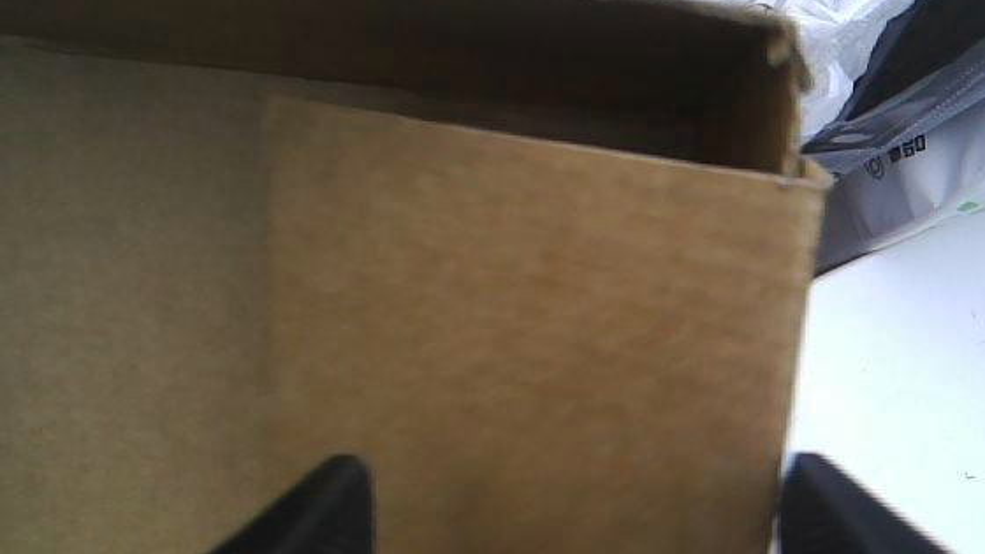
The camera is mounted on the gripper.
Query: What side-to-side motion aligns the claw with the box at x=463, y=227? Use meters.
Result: Left 0.015 meters.
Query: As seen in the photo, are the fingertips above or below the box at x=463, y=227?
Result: Below.
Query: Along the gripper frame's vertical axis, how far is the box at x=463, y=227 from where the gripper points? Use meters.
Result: Up 0.038 meters.
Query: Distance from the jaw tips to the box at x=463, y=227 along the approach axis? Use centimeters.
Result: 1.6 centimeters.
